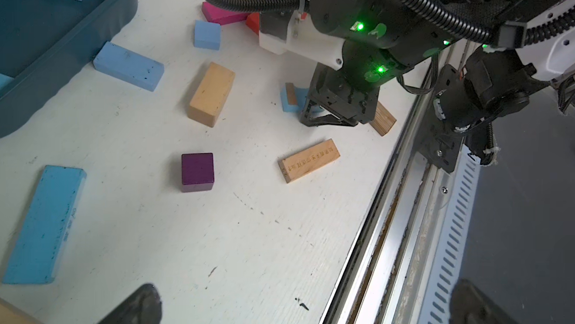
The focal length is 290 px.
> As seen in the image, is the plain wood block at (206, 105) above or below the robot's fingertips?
Above.
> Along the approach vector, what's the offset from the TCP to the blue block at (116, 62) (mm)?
Approximately 246 millimetres.
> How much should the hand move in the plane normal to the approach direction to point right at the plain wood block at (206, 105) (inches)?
Left: 4.2 inches, down: 1.3 inches.
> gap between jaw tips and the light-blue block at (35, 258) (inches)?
Approximately 10.0 inches.
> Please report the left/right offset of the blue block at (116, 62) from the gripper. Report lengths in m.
Left: 0.202 metres.
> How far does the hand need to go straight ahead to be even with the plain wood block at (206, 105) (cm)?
Approximately 22.8 centimetres.
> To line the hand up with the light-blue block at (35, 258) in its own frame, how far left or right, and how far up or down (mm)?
Left: 213 millimetres, down: 99 millimetres.
